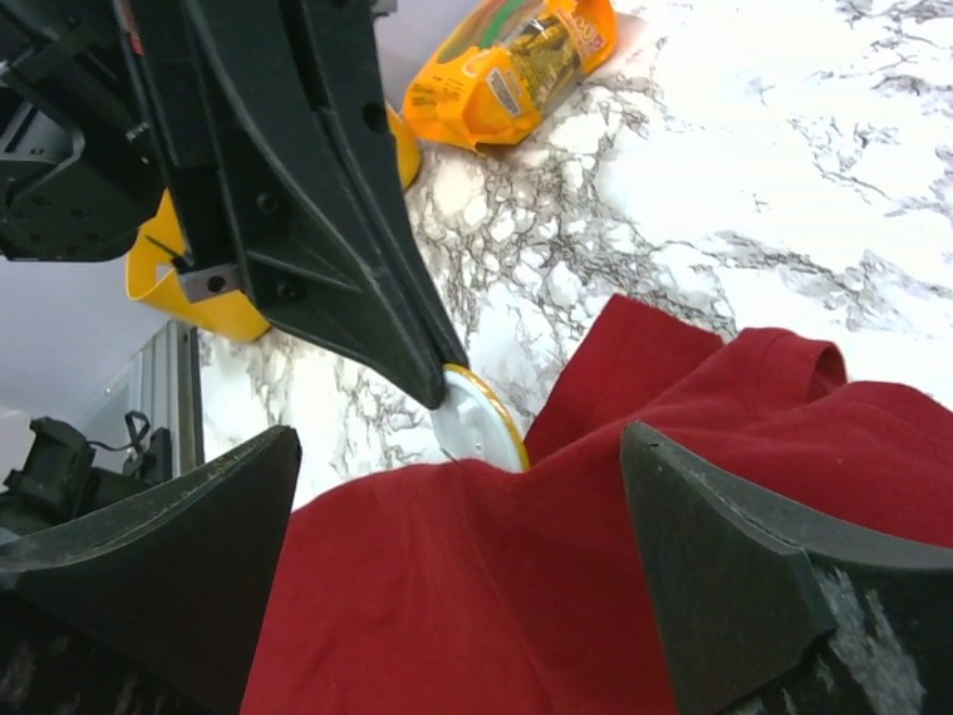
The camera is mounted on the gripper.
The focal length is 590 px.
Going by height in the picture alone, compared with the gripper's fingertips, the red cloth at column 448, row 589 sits lower.
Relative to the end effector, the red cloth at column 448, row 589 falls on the left.
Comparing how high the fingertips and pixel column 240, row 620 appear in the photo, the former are higher.
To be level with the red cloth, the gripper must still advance 35 mm.
